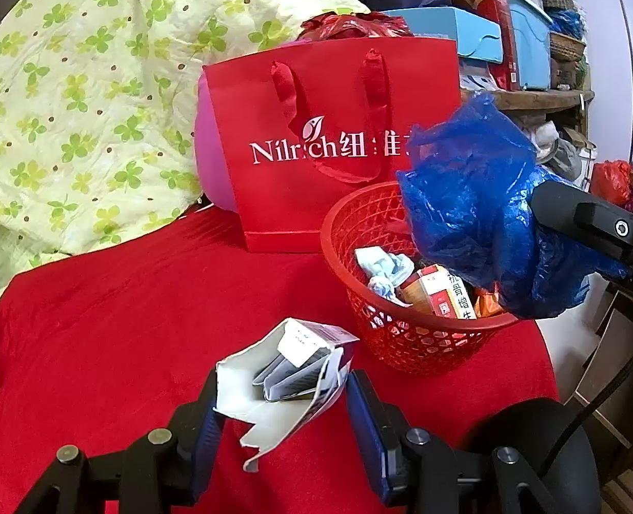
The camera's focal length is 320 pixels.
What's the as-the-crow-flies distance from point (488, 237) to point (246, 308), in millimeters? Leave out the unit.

384

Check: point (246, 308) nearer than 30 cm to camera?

No

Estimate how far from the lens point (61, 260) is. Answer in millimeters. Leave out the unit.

633

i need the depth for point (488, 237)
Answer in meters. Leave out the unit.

0.112

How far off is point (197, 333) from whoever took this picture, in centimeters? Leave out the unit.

41.7

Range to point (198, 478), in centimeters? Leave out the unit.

6.3

